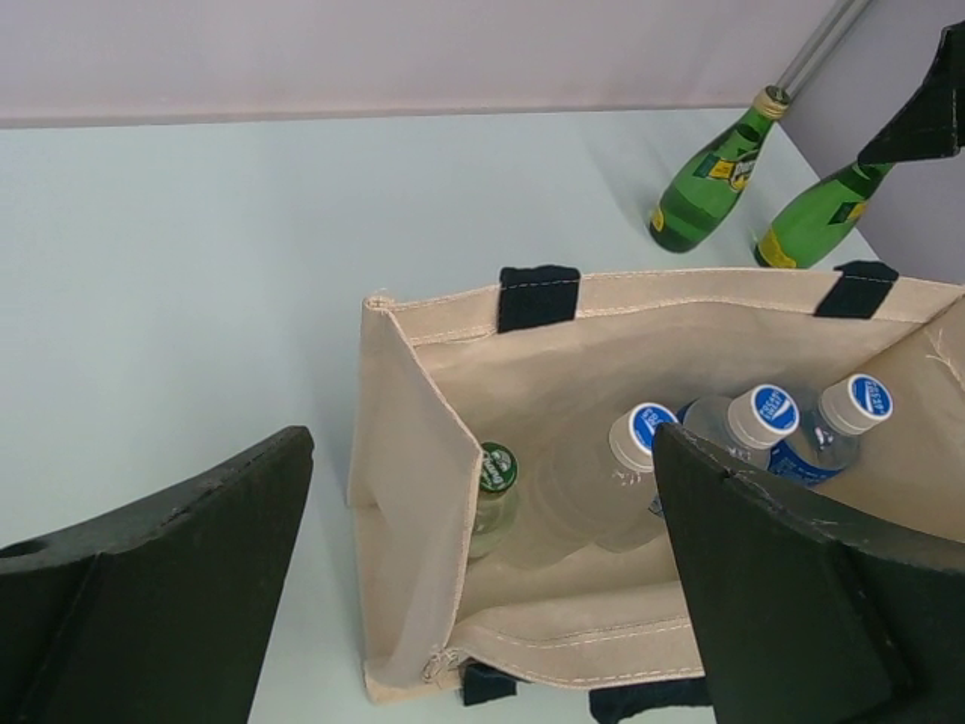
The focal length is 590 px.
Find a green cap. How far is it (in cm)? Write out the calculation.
Position in the image: (501, 468)
Edges: (498, 492), (500, 444)
Size in the image = sqrt((500 - 498)**2 + (492 - 444)**2) = 48 px
Actual size ~ 2.4 cm
Distance from the camera = focal length * actual size / size in the image = 590 * 2.4 / 48 = 29.5 cm
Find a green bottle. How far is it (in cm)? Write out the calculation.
Position in the image: (701, 195)
Edges: (658, 244), (787, 96)
Size in the image = sqrt((787 - 658)**2 + (244 - 96)**2) = 196 px
Actual size ~ 18.6 cm
Distance from the camera = focal length * actual size / size in the image = 590 * 18.6 / 196 = 56.0 cm
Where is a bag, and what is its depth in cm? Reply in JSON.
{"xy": [520, 358], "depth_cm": 28.7}
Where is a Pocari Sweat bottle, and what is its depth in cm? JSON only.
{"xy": [852, 406], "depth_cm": 33.0}
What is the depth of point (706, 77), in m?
0.79
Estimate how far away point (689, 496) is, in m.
0.12
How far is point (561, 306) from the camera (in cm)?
26.3
